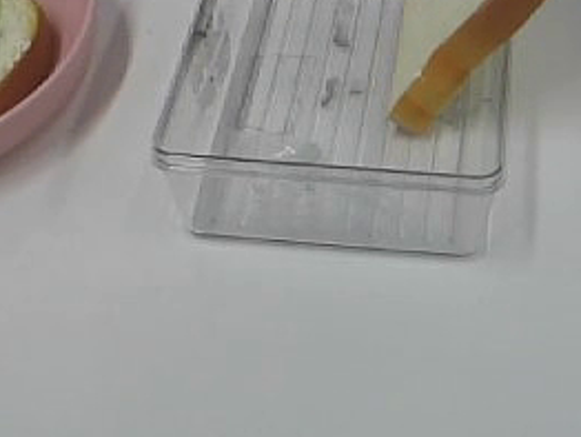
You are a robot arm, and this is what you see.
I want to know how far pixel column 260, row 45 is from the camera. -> 20.8 in
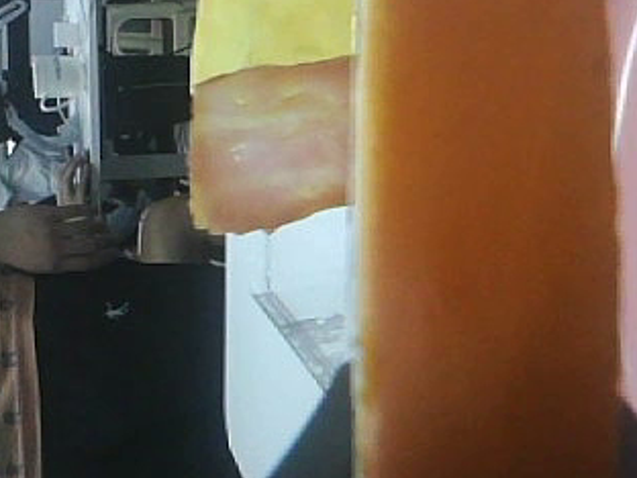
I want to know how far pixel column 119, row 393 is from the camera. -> 53.2 in
